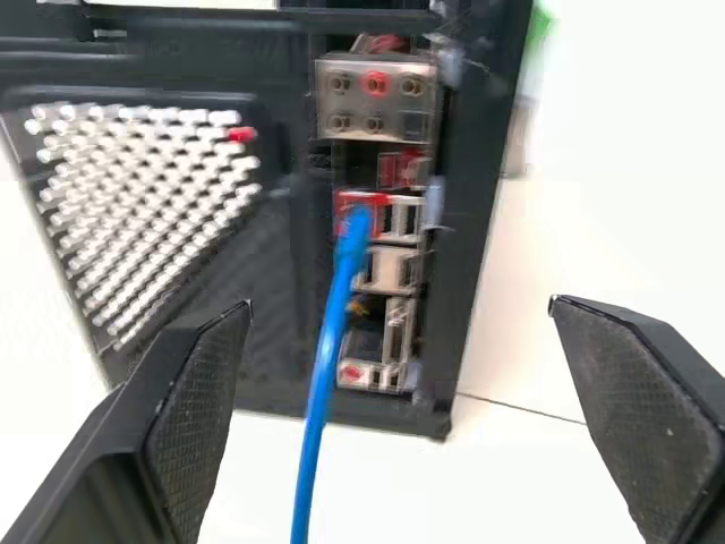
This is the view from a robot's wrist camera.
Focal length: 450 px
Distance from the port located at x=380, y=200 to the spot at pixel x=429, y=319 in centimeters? 5.9
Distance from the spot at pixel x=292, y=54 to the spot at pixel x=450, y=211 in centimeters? 7.5
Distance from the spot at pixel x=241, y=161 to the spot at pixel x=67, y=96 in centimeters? 6.4
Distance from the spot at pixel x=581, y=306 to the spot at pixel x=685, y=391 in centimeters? 3.1
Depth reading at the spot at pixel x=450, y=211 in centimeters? 16.4
